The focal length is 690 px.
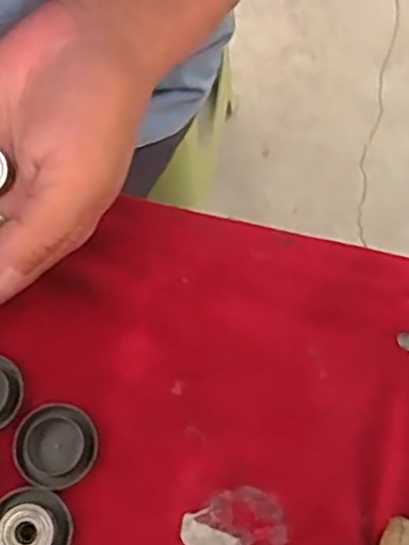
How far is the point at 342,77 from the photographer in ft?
3.807

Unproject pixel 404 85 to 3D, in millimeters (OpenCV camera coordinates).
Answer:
(337, -315, 1176)

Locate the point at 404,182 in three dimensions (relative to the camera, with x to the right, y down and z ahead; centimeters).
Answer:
(32.0, -14.5, 111.5)

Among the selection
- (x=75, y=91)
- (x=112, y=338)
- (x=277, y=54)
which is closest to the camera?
(x=75, y=91)

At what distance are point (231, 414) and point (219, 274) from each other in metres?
0.062

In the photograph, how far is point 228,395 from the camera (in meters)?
0.294

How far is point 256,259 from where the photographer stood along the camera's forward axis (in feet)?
1.037

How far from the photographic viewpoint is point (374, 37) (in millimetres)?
1205

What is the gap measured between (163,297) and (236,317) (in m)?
0.034

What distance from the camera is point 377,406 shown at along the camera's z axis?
0.969ft

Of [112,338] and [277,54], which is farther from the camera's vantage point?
[277,54]

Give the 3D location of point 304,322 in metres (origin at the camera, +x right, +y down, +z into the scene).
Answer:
(0.044, 0.022, 0.306)

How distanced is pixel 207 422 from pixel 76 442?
5.4 cm

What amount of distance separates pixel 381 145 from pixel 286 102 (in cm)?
16.9

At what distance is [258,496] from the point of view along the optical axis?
28.0cm

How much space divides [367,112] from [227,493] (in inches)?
38.22

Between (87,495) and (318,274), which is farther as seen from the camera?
(318,274)

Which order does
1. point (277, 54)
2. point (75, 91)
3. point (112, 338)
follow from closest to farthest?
point (75, 91), point (112, 338), point (277, 54)

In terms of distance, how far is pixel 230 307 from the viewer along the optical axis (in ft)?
1.007

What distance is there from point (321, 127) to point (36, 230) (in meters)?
0.928

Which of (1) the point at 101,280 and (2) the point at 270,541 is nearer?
(2) the point at 270,541

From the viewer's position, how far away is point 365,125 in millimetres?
1134

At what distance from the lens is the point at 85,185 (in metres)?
0.257
